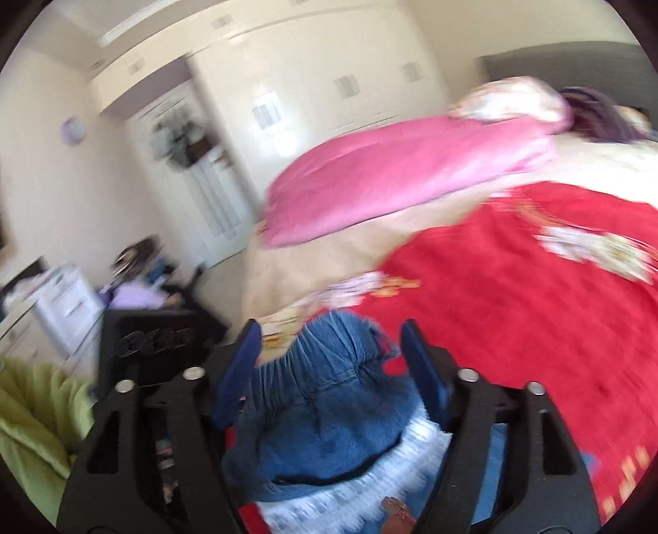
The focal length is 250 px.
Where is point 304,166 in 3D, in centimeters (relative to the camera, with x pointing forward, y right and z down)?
(82.4, -8.4, -33.1)

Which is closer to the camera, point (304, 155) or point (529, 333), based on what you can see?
point (529, 333)

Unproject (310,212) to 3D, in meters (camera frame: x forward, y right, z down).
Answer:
(0.698, -0.051, -0.140)

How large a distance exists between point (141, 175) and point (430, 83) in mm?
3250

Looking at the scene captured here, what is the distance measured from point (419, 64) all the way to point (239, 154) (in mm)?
2107

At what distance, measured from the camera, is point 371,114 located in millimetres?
2083

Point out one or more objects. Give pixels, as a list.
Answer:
- gathered denim (329,394)

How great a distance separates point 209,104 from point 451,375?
94.78 inches

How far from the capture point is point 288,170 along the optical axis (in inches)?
34.86

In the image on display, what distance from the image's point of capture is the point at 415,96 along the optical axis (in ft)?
6.892

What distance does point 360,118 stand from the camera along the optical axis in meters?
2.078

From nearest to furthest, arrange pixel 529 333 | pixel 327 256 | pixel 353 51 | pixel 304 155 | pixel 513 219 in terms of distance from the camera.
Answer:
1. pixel 529 333
2. pixel 513 219
3. pixel 327 256
4. pixel 304 155
5. pixel 353 51

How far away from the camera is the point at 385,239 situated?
1.754 ft

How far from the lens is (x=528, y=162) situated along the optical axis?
0.559 meters

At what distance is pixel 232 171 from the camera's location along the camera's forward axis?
7.693 ft

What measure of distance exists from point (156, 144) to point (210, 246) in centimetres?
131.7

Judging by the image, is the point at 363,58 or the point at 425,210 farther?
the point at 363,58

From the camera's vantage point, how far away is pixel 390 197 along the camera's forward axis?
638 millimetres
